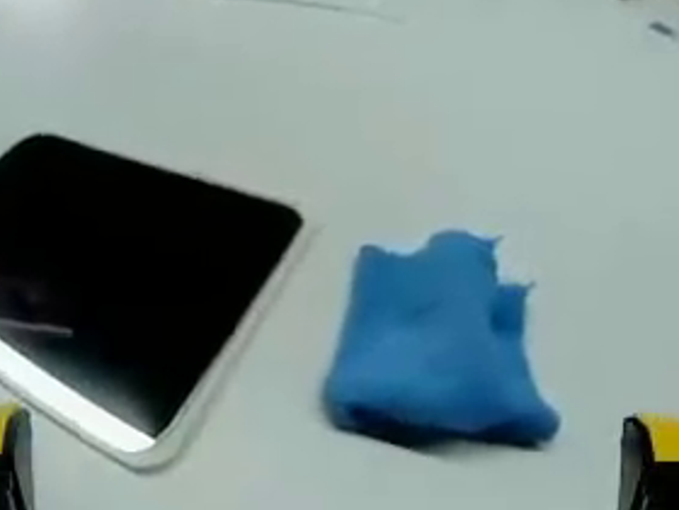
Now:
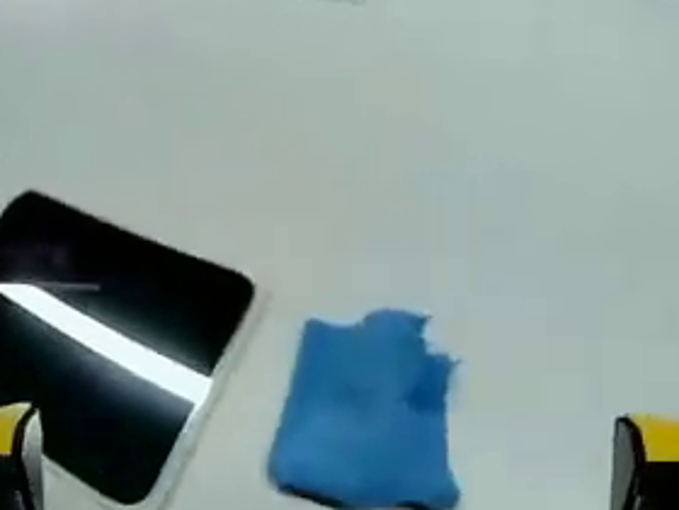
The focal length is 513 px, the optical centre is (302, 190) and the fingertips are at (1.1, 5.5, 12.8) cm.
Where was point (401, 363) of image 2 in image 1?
[475, 282]
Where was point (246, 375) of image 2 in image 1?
[288, 306]
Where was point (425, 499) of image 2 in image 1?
[517, 422]
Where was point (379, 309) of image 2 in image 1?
[444, 231]
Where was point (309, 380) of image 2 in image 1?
[368, 303]
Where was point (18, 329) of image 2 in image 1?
[14, 254]
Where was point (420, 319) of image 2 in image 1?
[490, 241]
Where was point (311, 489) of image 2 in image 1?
[380, 411]
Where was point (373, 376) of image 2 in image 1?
[445, 296]
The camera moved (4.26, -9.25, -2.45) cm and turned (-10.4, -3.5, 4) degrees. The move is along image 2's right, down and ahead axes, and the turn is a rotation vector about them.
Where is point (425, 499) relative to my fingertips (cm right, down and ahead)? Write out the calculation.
Match in image 1: (517, 422)
Lens distortion: too large to triangulate
Estimated depth ≈ 20.2 cm
Right of the camera ≈ 5.7 cm
Down from the camera ≈ 14.3 cm
From the fingertips = (right, down, depth) - fingertips = (5.7, 14.3, 20.2) - (1.1, 5.5, 12.8) = (4.6, 8.8, 7.4) cm
Between the fingers? no
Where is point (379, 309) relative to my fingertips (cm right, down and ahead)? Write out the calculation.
Match in image 1: (444, 231)
Lens distortion: small
Corrected for the turn = (444, 231) rotated by (10.4, 3.5, -4) degrees = (478, 126)
Disparity in y = 126 - 309 = -183 px
Pixels from centre = 126 - 190 = -64 px
Depth = (focal length × move down - pixels from centre × move ahead) / disparity = (513 × (-9.25) - (-64) × (-2.45)) / (-183) = (-4745.25 - 156.8) / (-183) = -4902.05 / (-183) = 26.8 cm
Right of the camera ≈ 4.1 cm
Down from the camera ≈ 6.4 cm
From the fingertips = (right, down, depth) - fingertips = (4.1, 6.4, 26.8) - (1.1, 5.5, 12.8) = (3.0, 0.9, 14.0) cm
Between the fingers? no
